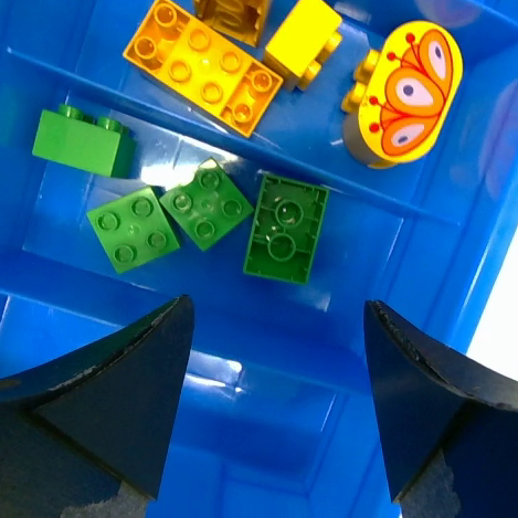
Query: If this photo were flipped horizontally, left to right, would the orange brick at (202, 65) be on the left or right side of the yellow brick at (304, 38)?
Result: right
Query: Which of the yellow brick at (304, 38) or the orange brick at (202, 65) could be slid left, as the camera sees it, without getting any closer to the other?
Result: the orange brick
